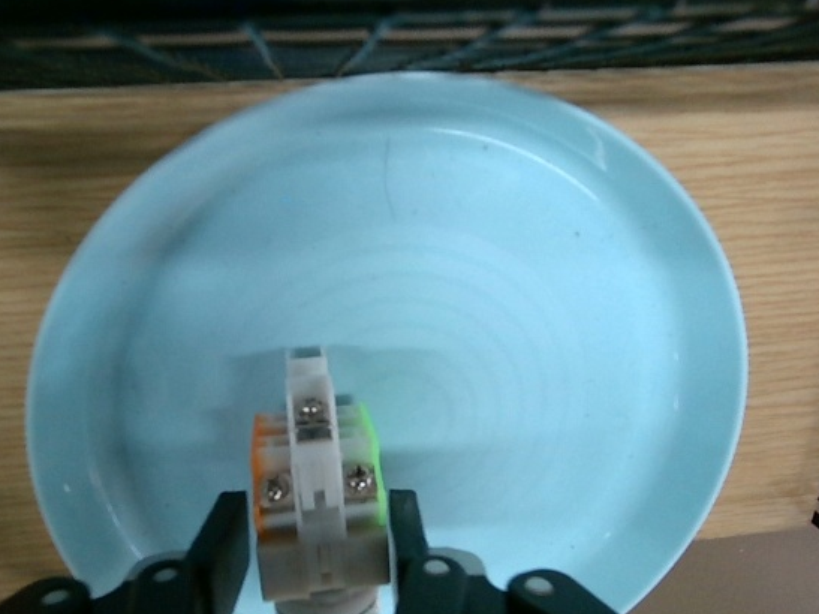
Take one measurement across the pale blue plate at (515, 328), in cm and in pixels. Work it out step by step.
True size ≈ 18.1 cm
Edge pixels: (43, 324), (746, 352)
Apparent size = √((746 - 43)² + (352 - 324)²) = 704 px
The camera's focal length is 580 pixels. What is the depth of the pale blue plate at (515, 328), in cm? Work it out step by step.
Distance = focal length · true size / apparent size = 580 · 18.1 / 704 = 14.9 cm
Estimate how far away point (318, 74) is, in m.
0.128
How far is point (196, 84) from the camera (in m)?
0.132
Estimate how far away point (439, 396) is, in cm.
16.6
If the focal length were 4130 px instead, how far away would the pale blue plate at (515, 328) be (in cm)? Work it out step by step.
Distance = focal length · true size / apparent size = 4130 · 18.1 / 704 = 106.2 cm
